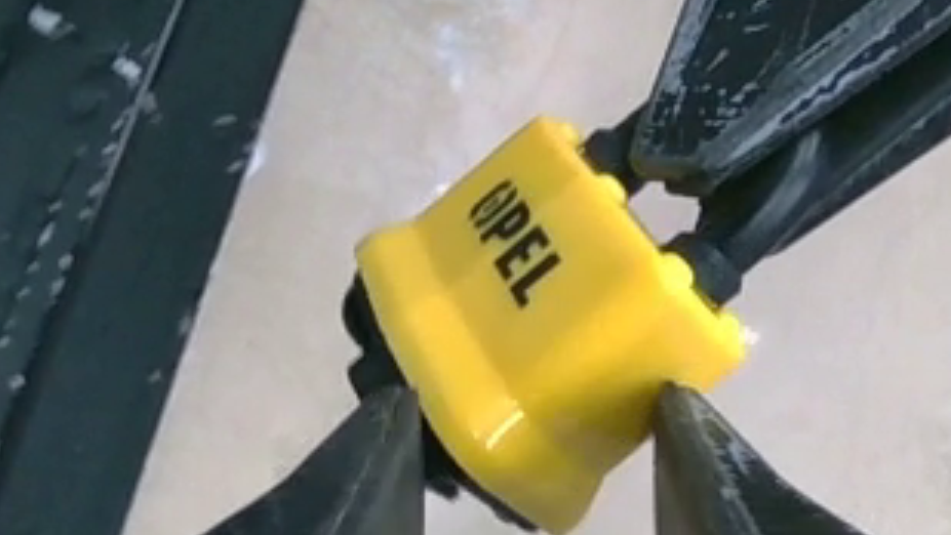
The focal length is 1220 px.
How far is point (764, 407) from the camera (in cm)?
45.1
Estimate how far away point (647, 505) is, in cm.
41.9
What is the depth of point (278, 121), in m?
0.42
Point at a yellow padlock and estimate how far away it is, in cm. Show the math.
Location: (540, 324)
Edge pixels: (429, 416), (645, 233)
Apparent span = √((645 − 429)² + (416 − 233)²) = 283 px
Physical span ≈ 3.2 cm
Distance = focal length × physical span ÷ apparent span = 1220 × 3.2 ÷ 283 = 13.8 cm
